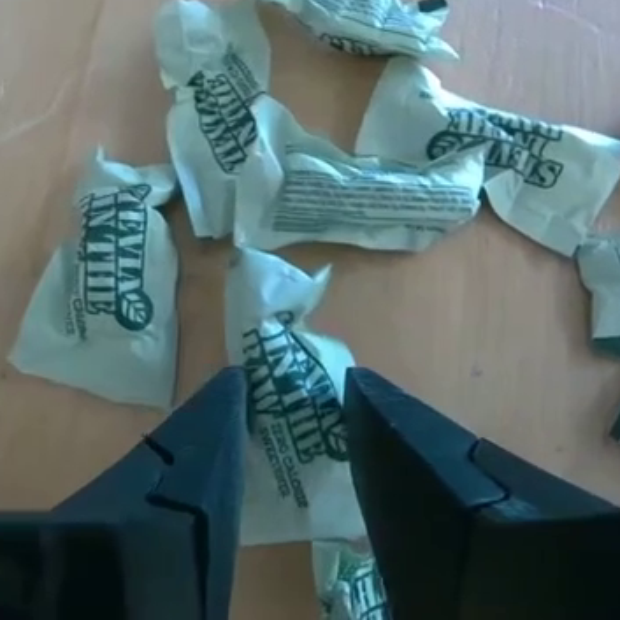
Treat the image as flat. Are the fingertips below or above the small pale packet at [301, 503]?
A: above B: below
A
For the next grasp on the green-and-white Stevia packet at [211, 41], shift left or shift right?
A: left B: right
A
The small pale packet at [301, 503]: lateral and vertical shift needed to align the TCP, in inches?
0.1 inches left, 0.7 inches down
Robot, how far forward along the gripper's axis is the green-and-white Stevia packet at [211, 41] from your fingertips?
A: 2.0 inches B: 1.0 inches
A
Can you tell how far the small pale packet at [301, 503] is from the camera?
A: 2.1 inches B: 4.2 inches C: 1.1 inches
B
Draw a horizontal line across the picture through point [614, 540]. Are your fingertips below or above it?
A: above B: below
A
